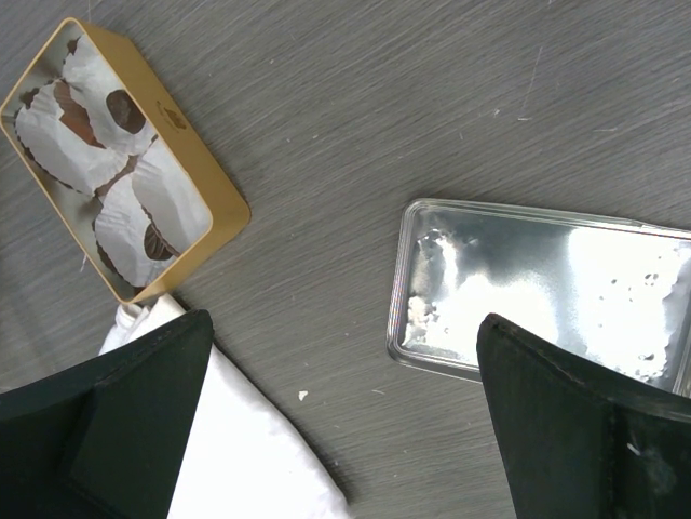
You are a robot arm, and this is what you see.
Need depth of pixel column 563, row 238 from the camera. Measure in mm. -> about 300 millimetres
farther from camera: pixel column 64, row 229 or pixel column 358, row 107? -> pixel column 64, row 229
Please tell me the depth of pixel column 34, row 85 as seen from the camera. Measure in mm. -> about 376 millimetres
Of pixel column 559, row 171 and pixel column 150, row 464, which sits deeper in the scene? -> pixel column 559, row 171
